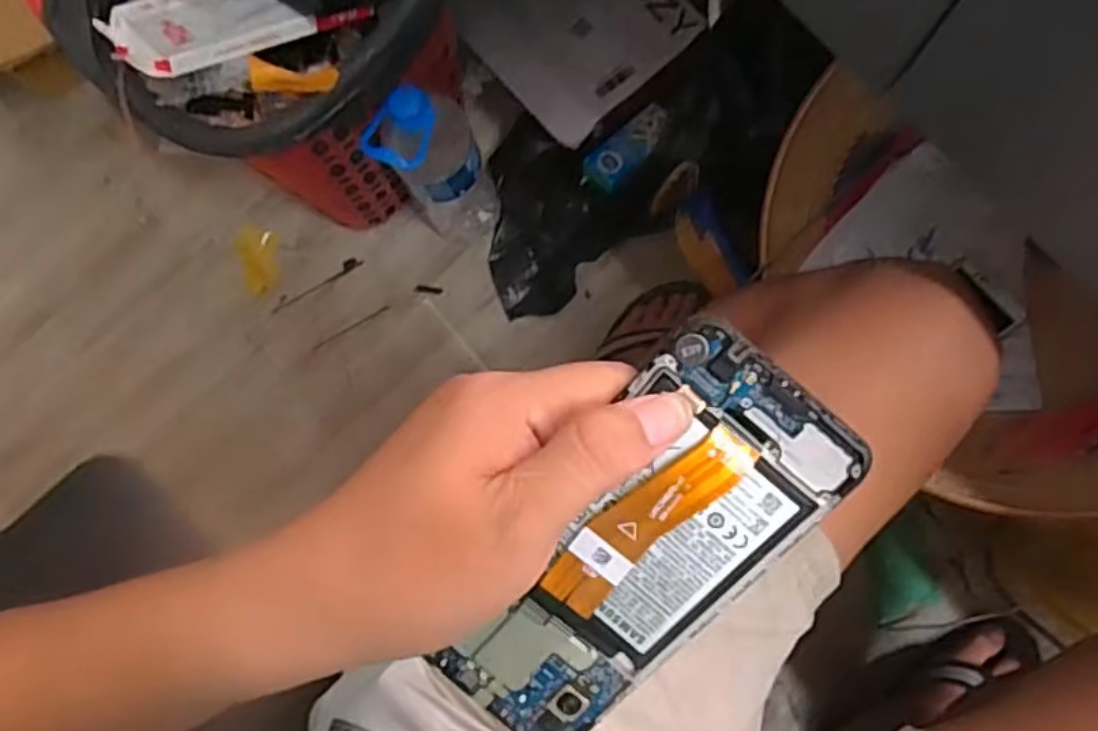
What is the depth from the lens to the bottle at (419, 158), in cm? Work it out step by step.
Edges: (383, 103), (494, 221)
Actual span across the view ≈ 17.3 cm
Span in the image = √((494 − 383)² + (221 − 103)²) = 162 px
Focal length ≈ 790 px
Distance = focal length × actual span / span in the image = 790 × 17.3 / 162 = 84.4 cm
